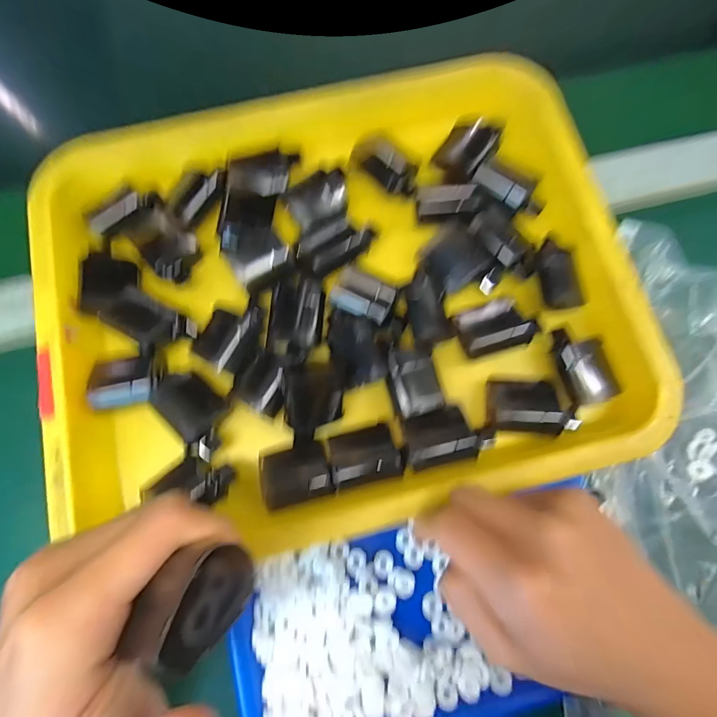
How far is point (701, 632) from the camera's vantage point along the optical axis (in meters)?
0.178

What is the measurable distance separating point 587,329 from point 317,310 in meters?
0.190

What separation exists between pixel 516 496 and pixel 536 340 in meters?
0.113

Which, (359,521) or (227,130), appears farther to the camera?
(227,130)

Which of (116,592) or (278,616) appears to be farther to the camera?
(278,616)

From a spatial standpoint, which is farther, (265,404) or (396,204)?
(396,204)

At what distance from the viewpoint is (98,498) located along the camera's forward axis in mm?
231

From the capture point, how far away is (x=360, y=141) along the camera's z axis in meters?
0.280

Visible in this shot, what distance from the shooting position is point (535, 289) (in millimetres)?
261

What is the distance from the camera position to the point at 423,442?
9.67 inches

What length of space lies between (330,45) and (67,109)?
136.3 centimetres

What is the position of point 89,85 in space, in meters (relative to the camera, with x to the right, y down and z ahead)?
(-1.142, -1.159, 1.612)

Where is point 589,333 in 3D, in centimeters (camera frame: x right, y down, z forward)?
(16.2, -1.7, 26.8)

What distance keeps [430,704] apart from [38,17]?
89.32 inches

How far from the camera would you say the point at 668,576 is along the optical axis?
0.259 m

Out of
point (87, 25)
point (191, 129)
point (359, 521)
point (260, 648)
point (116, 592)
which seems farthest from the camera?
point (87, 25)

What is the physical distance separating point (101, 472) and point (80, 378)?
0.201 feet

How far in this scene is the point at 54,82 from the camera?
1.597 metres

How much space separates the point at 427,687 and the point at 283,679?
0.091 meters

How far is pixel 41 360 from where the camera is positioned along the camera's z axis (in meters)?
0.236

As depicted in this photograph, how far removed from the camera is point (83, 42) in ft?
4.909

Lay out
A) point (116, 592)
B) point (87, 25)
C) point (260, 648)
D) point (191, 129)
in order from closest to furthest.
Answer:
point (116, 592) → point (260, 648) → point (191, 129) → point (87, 25)

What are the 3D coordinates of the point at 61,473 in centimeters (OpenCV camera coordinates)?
(-17.3, 6.7, 22.2)
